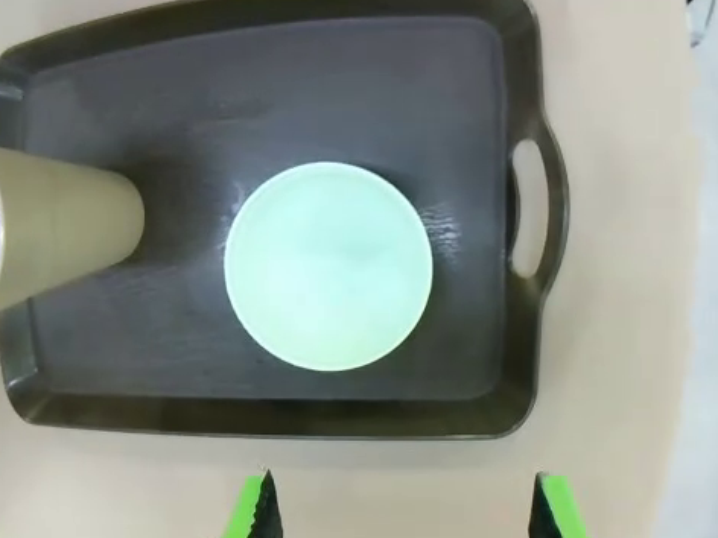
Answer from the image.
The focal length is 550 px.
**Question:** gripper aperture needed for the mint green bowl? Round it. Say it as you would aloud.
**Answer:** eleven centimetres

